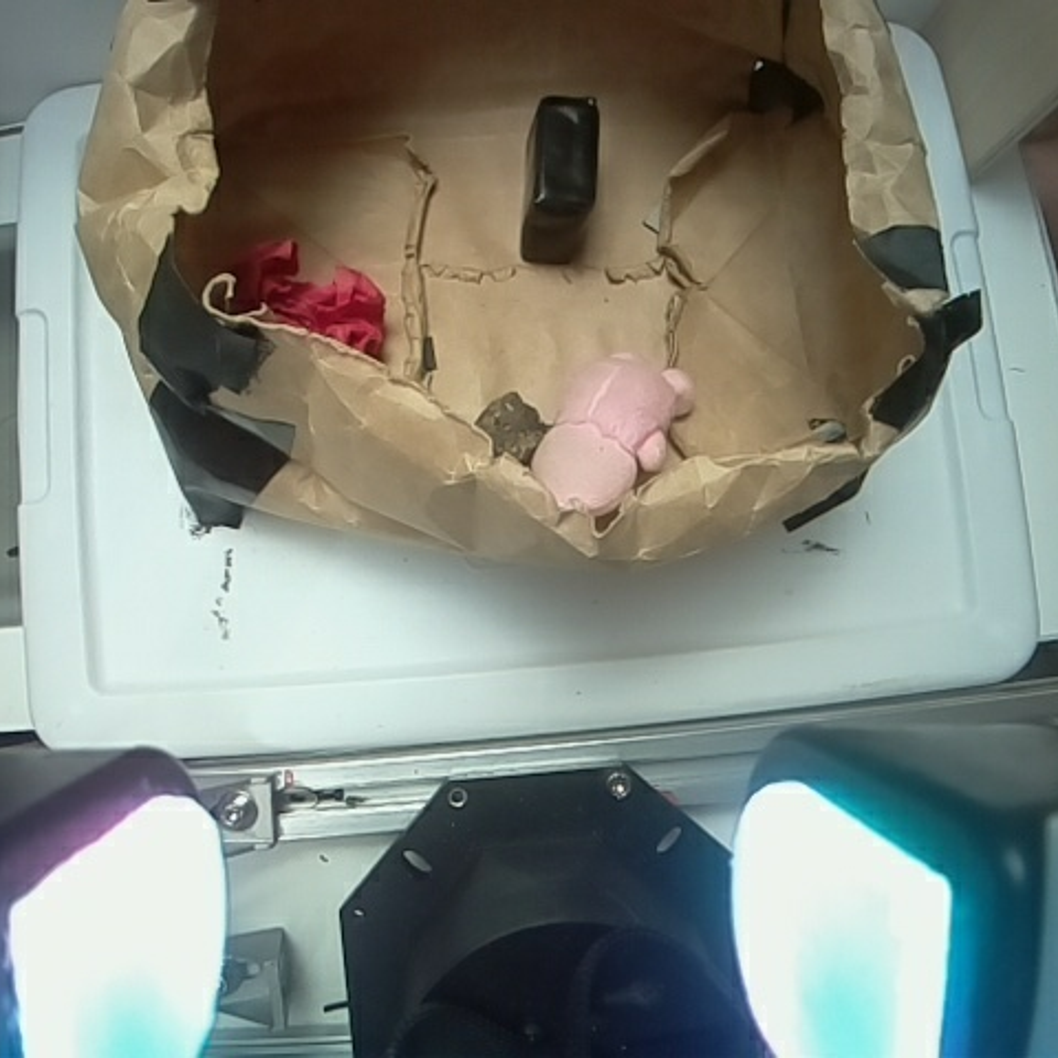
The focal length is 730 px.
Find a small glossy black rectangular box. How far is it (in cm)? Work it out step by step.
Position in the image: (558, 177)
Edge pixels: (554, 265), (567, 98)
Apparent size = √((567 − 554)² + (265 − 98)²) = 168 px
Physical size ≈ 6.0 cm
Depth = focal length × physical size ÷ apparent size = 730 × 6.0 ÷ 168 = 26.1 cm
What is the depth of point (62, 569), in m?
0.289
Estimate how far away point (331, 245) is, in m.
0.299
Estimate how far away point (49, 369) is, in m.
0.298
